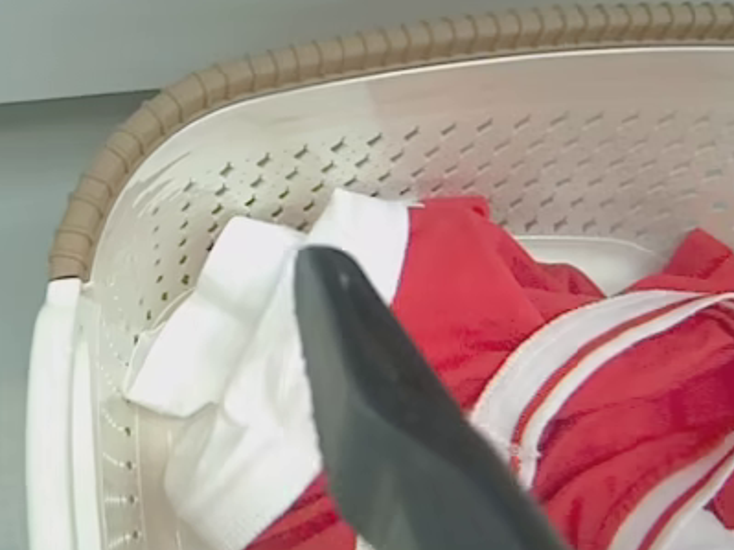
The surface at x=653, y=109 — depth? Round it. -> The depth is 33 cm.
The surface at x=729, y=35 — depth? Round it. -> The depth is 31 cm.
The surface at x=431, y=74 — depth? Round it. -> The depth is 28 cm.
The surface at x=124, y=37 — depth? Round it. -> The depth is 33 cm.
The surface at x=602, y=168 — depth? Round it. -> The depth is 36 cm.
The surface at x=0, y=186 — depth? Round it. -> The depth is 38 cm.
